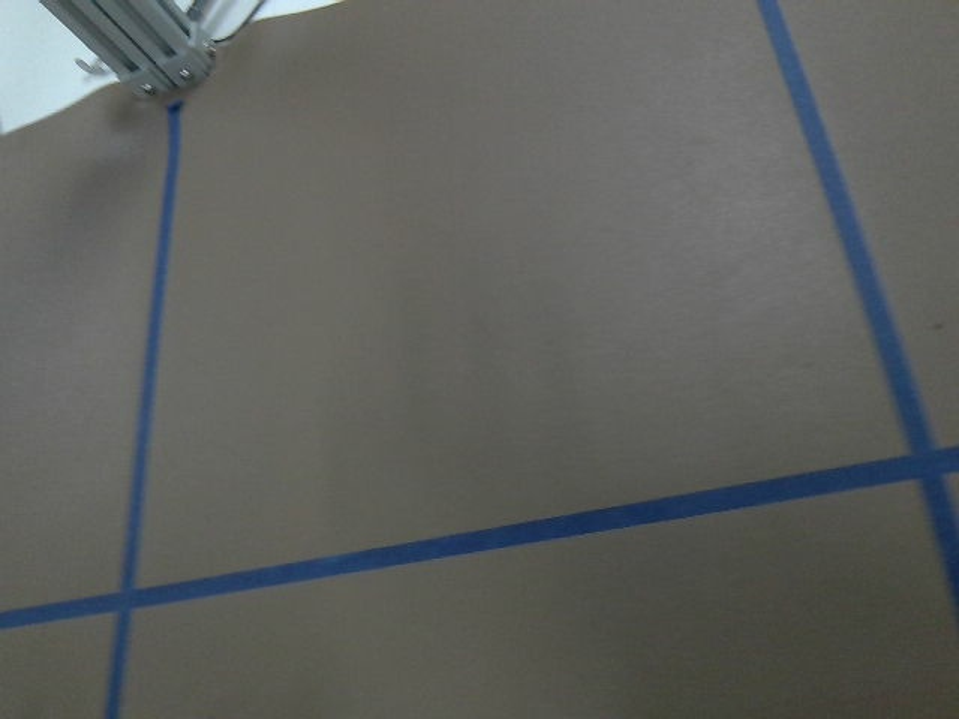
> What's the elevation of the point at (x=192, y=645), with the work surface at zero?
Around 0 millimeters.
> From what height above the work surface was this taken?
Around 322 millimeters.
